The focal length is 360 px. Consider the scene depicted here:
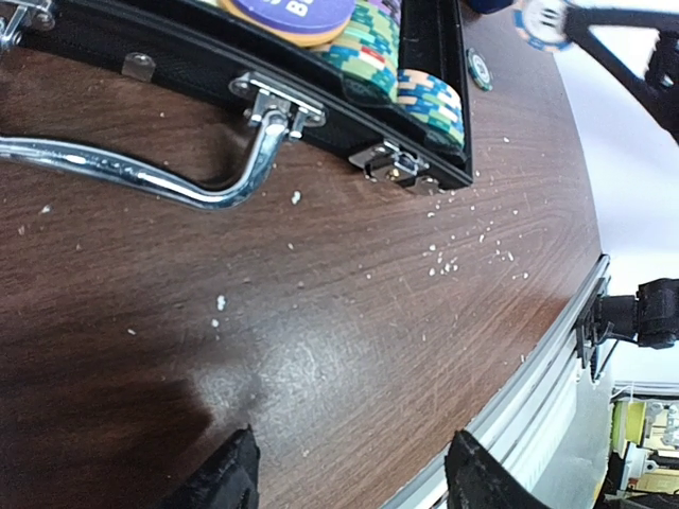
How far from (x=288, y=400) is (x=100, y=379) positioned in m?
0.069

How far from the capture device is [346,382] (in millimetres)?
147

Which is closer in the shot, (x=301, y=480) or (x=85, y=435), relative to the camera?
(x=85, y=435)

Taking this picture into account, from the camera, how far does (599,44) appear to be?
0.420ft

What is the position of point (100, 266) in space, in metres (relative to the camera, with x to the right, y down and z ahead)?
(-0.075, 0.000, 0.090)

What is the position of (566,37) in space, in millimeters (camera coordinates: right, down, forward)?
(115, -120, 138)

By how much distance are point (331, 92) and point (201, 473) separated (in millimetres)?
117

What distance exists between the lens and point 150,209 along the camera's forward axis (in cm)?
10.2

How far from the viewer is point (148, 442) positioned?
0.306 feet

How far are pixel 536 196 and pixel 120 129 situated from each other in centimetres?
33.4

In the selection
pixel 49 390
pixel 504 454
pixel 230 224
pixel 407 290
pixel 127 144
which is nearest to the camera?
pixel 49 390

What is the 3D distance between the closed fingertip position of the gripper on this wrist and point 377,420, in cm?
6.8

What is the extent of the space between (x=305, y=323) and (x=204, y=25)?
0.110 m

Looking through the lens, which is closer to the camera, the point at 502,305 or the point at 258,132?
the point at 258,132

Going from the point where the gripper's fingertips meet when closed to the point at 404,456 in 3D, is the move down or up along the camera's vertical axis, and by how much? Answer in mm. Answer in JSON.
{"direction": "down", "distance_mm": 47}

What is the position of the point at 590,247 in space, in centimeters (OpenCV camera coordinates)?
(37.0, -2.7, 46.1)

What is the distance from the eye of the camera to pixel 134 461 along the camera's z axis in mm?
89

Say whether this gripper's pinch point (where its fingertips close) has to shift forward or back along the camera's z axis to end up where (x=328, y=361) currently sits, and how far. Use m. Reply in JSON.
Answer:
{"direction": "forward", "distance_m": 0.049}

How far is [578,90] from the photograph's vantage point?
0.494m

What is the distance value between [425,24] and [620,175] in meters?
0.532

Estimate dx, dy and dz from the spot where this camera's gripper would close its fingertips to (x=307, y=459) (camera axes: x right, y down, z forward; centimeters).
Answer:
(-1.8, 2.7, 3.8)

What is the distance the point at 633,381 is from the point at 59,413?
84.5 cm

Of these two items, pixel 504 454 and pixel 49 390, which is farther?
pixel 504 454

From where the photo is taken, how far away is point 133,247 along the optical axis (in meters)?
0.098

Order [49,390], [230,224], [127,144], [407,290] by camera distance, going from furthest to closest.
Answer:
[407,290] > [230,224] > [127,144] > [49,390]

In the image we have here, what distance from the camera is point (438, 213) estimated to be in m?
0.198

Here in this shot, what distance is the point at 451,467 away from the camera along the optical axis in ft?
0.284
